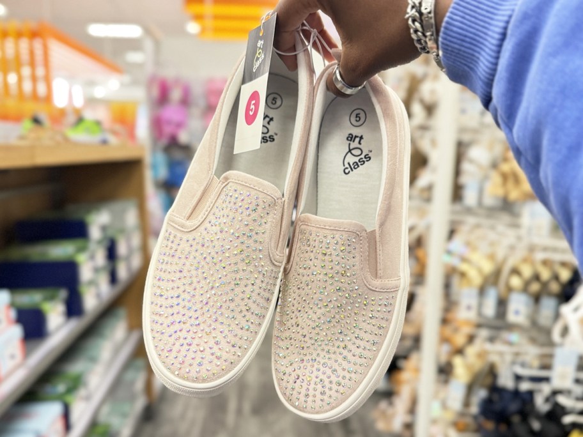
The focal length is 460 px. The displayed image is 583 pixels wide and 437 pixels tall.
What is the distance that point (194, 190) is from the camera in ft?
1.66

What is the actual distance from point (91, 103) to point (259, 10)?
7.51 metres

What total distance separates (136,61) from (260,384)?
8.38 m

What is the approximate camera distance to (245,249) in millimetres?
469

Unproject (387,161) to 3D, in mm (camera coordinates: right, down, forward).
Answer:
(98, -57, 467)

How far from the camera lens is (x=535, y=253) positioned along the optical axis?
161 cm

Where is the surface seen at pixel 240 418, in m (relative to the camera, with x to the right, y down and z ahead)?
(-0.24, 0.94, 2.16)

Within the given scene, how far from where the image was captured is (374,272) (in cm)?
48

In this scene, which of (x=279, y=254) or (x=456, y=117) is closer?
(x=279, y=254)

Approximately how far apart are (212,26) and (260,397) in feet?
12.2

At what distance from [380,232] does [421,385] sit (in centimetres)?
159

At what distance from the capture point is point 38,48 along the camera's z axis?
1.96 m

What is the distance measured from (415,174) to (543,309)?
895 mm

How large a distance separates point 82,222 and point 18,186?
14.4 inches

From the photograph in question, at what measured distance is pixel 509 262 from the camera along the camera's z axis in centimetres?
163

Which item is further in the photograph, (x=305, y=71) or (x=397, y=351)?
(x=397, y=351)

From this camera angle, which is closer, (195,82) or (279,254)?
(279,254)

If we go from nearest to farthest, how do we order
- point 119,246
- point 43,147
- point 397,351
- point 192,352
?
point 192,352 → point 43,147 → point 119,246 → point 397,351

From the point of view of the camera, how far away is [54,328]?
1274 millimetres

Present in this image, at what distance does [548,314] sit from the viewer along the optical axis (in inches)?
63.2

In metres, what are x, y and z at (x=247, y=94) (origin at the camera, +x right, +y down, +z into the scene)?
(-0.04, -0.12, 0.46)

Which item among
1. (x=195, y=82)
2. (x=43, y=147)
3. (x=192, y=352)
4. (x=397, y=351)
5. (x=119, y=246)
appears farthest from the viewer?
(x=195, y=82)

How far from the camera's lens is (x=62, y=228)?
5.11 feet
